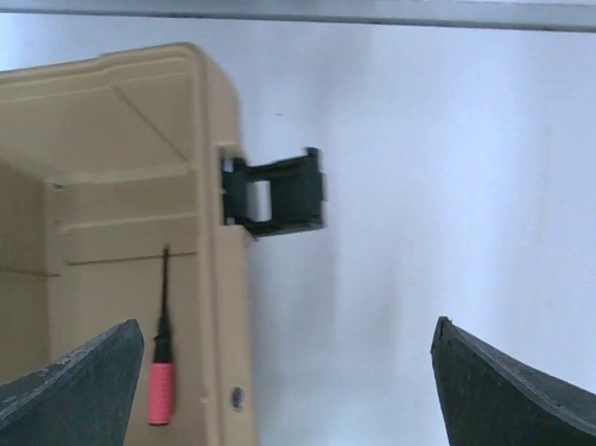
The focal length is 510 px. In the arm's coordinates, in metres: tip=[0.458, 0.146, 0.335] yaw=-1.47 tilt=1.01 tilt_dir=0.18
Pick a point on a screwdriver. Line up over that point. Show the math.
Screwdriver: pixel (163, 367)
Going straight down, the gripper lands at: (332, 335)
Offset right in the picture ≈ -0.150 m
Offset up in the picture ≈ -0.028 m
Picture right, in the arm's axes = (cos(yaw), sin(yaw)) = (cos(-1.47), sin(-1.47)) = (0.101, -0.995)
Picture up, in the arm's axes = (-sin(yaw), cos(yaw)) = (0.995, 0.101)
Move = offset right × picture right + offset up × picture up = -0.150 × (0.101, -0.995) + (-0.028) × (0.995, 0.101) = (-0.043, 0.146) m
Goal = tip + move = (0.458, 0.146) + (-0.043, 0.146) = (0.415, 0.292) m
Length of the move = √((-0.043)² + 0.146²) = 0.152 m
Lined up before moving (within 0.02 m)? 0.152 ≥ 0.02, so no
